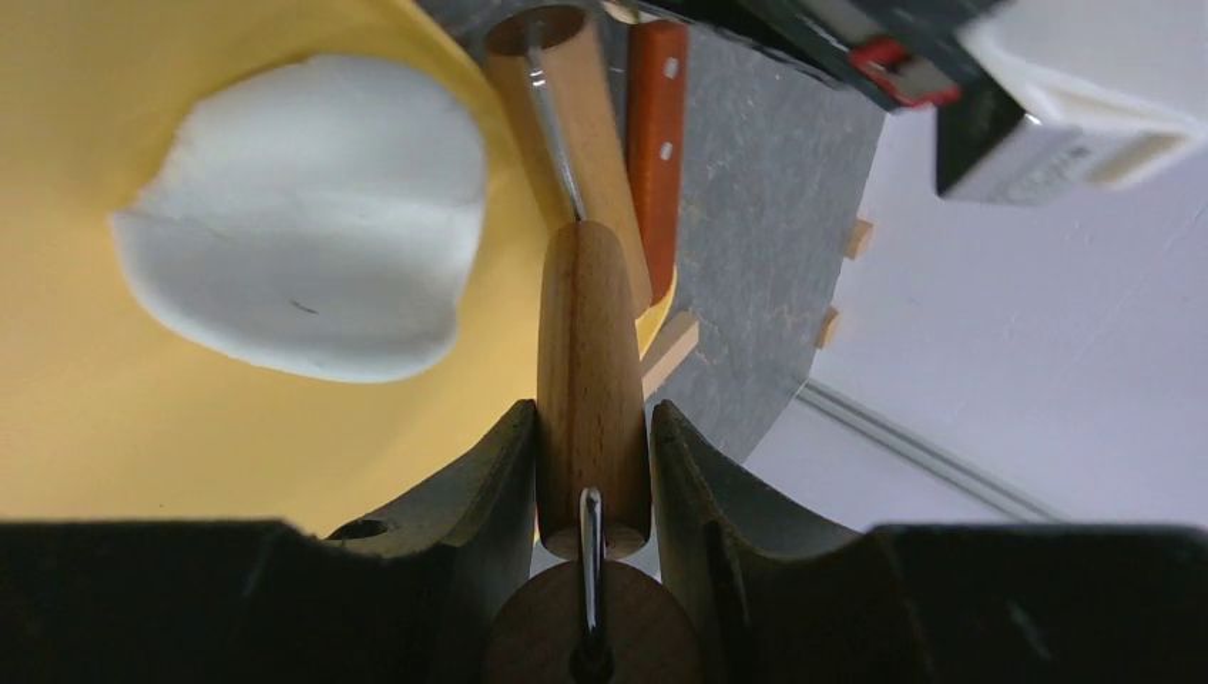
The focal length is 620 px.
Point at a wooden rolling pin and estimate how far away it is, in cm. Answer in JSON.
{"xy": [589, 374], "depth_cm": 13.8}
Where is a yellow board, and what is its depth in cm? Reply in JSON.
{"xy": [153, 431], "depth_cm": 16.1}
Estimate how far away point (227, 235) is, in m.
0.14
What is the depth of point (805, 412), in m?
0.84
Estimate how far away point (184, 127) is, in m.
0.12
